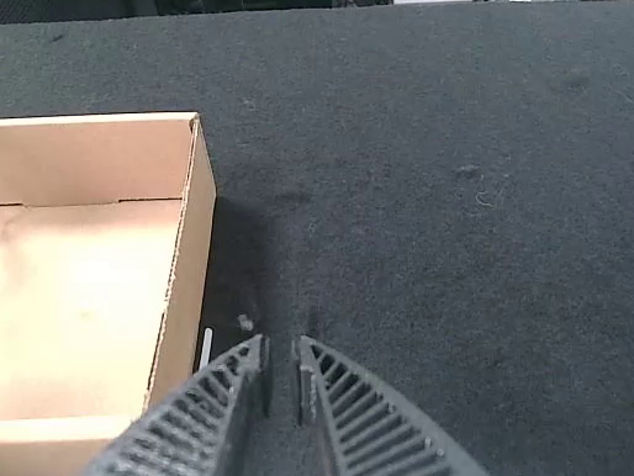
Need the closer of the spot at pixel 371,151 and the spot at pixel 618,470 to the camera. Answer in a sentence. Looking at the spot at pixel 371,151 and the spot at pixel 618,470, what sits nearer the lens is the spot at pixel 618,470.
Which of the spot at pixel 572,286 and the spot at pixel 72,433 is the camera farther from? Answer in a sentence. Comparing how far the spot at pixel 572,286 and the spot at pixel 72,433 are from the camera, the farther is the spot at pixel 572,286.
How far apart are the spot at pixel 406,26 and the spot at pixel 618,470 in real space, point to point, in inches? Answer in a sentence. The vector from the spot at pixel 406,26 to the spot at pixel 618,470 has a length of 12.8 in.
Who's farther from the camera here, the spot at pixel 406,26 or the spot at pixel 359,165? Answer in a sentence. From the camera's viewpoint, the farther of the spot at pixel 406,26 and the spot at pixel 359,165 is the spot at pixel 406,26.
